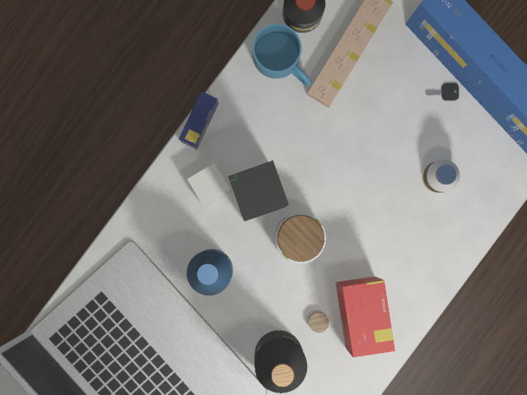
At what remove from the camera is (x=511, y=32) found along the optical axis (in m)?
2.832

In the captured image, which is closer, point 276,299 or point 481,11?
point 276,299

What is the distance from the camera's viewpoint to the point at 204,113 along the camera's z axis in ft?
6.538

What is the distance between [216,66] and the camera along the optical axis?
2.826 meters

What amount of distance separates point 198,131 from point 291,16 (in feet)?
0.736

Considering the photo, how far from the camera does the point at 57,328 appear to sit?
2.056 meters

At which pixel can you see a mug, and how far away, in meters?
(278,53), 2.077 meters

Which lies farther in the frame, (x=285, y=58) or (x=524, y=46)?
(x=524, y=46)

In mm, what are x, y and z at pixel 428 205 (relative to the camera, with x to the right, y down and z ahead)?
(261, 12, 2077)

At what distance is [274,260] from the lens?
2.073m

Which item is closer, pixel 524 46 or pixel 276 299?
pixel 276 299

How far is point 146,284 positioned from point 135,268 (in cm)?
3.1

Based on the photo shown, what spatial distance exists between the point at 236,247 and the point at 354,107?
0.290m

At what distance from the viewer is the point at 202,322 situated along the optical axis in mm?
2058

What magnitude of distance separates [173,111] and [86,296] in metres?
0.842

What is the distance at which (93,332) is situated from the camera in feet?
6.744

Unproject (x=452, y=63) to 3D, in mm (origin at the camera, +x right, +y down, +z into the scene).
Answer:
(291, -206, 2020)

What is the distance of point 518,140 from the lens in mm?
2053
